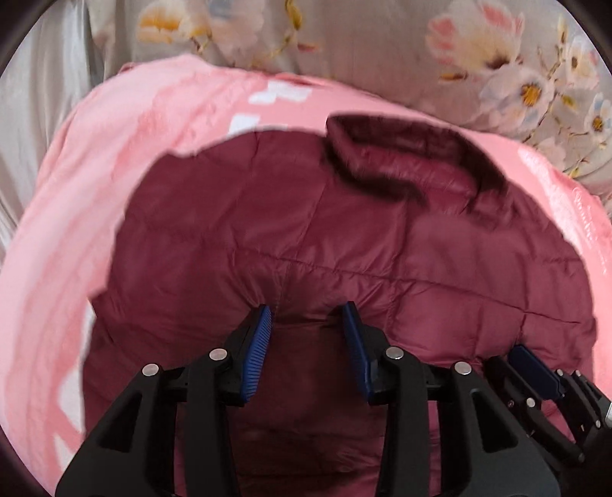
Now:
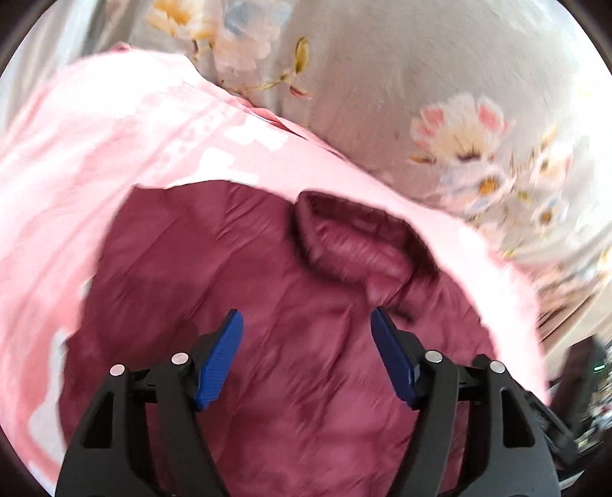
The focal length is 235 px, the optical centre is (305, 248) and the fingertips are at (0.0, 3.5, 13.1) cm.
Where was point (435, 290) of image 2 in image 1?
[506, 200]
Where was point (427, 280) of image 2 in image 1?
[495, 191]
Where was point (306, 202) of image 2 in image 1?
[336, 126]
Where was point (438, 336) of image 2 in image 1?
[522, 247]
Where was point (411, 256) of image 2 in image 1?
[471, 171]
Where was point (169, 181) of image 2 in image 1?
[198, 148]
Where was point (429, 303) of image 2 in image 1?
[503, 213]
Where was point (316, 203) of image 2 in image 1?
[350, 128]
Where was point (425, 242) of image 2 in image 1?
[479, 148]
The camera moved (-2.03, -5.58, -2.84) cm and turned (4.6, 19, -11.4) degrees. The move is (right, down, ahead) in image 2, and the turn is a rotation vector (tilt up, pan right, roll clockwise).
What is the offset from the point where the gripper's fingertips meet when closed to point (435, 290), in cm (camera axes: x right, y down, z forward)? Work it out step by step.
In image 1: (506, 200)
Lens distortion: too large to triangulate
Depth by eye ≈ 28.9 cm
Right of the camera ≈ 18.2 cm
Down from the camera ≈ 6.0 cm
From the fingertips = (right, down, depth) − fingertips = (18.2, 6.0, 28.9) − (0.0, 3.5, 13.1) = (18.2, 2.5, 15.8) cm
Is that point where the fingertips would close? no
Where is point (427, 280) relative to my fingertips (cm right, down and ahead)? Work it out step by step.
In image 1: (495, 191)
Lens distortion: too large to triangulate
Depth by eye ≈ 30.2 cm
Right of the camera ≈ 17.4 cm
Down from the camera ≈ 4.6 cm
From the fingertips = (right, down, depth) − fingertips = (17.4, 4.6, 30.2) − (0.0, 3.5, 13.1) = (17.4, 1.1, 17.1) cm
Is that point where the fingertips would close? no
